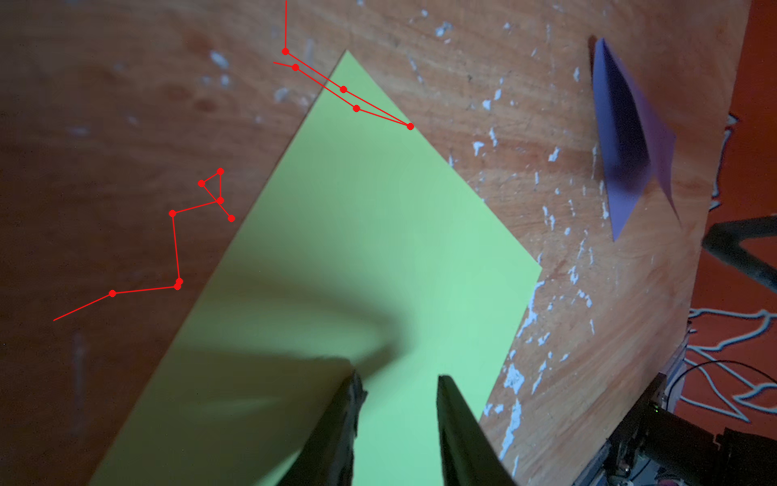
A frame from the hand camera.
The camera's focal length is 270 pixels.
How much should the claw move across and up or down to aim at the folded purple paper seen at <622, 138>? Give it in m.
Right 0.167 m; up 0.058 m.

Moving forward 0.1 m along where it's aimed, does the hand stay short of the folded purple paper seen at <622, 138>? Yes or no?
Yes.

